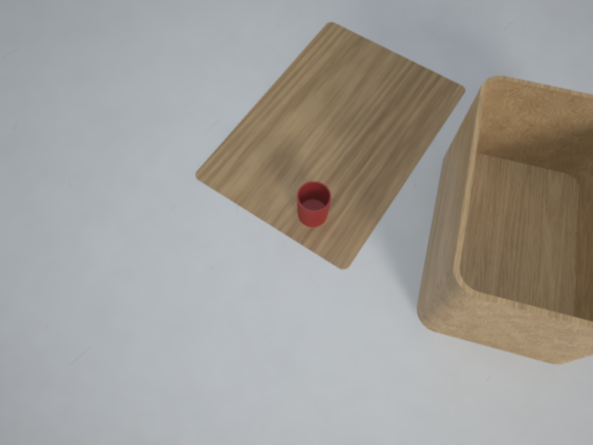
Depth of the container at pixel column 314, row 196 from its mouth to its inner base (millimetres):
37
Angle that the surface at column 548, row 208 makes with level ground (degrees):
0
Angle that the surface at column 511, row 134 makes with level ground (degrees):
90
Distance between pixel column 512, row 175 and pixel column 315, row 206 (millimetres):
228
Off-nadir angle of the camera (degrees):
24
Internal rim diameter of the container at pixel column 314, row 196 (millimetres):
32
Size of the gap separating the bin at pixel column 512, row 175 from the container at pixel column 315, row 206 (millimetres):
110
